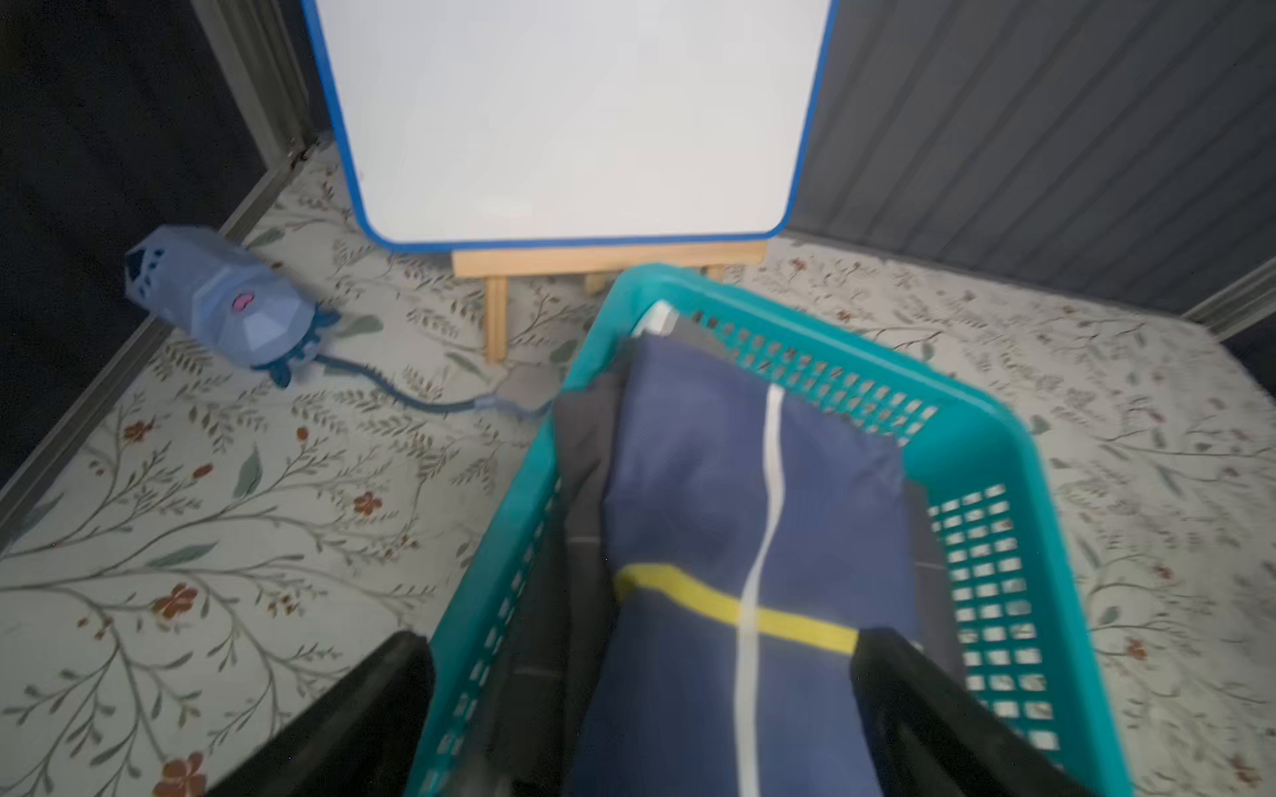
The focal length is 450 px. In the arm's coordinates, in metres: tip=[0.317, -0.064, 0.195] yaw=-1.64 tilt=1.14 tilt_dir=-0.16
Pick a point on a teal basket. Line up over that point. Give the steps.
Teal basket: at (967, 446)
Spot straight below the gripper: (605, 686)
Offset right in the picture ≈ 0.228 m
Offset up in the picture ≈ 0.129 m
Picture right, in the arm's axes = (cos(yaw), sin(yaw)) = (cos(-1.64), sin(-1.64)) = (-0.069, -0.998)
Picture up, in the arm's axes = (-sin(yaw), cos(yaw)) = (0.998, -0.069)
Move = offset right × picture right + offset up × picture up = 0.228 × (-0.069, -0.998) + 0.129 × (0.998, -0.069) = (0.113, -0.236) m
Goal = tip + move = (0.317, -0.064) + (0.113, -0.236) = (0.430, -0.300) m
Distance to move = √(0.113² + (-0.236)²) = 0.262 m
Lined up to begin with (within 0.02 m)? 0.262 ≥ 0.02, so no
